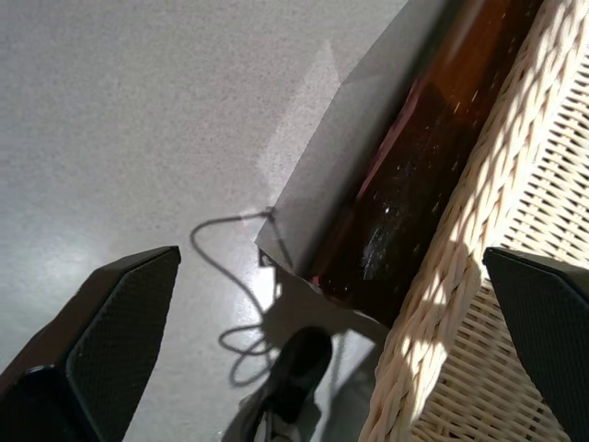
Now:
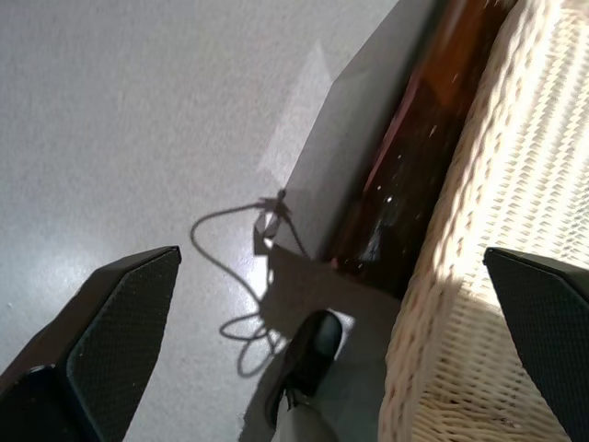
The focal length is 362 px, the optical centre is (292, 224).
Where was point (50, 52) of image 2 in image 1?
[46, 33]
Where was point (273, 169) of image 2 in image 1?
[271, 171]
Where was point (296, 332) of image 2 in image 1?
[284, 347]
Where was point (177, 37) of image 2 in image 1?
[180, 26]
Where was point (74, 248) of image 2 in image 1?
[53, 240]
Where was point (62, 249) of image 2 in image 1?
[40, 240]
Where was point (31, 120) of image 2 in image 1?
[20, 102]
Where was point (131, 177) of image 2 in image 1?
[119, 169]
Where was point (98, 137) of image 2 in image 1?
[89, 125]
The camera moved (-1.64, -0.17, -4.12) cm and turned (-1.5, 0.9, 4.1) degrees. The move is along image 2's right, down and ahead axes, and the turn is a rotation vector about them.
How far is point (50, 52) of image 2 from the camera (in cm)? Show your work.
Match in image 1: (46, 33)
Lens distortion: small
Without the rotation = (46, 33) rotated by (1.5, -0.9, -4.1) degrees = (20, 37)
Disparity in x = 20 - 50 = -30 px
Pixels from centre = 20 - 292 = -272 px
Depth = (focal length × move right - pixels from centre × move ahead) / disparity = (362 × (-1.64) - (-272) × (-4.12)) / (-30) = (-593.68 - 1120.64) / (-30) = -1714.32 / (-30) = 57.1 cm
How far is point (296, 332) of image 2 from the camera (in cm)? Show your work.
Match in image 1: (284, 347)
Lens distortion: small
Without the rotation = (284, 347) rotated by (1.5, -0.9, -4.1) degrees = (287, 337)
Disparity in x = 287 - 296 = -9 px, too small to triangulate
Depth by eye ≈ 57.0 cm
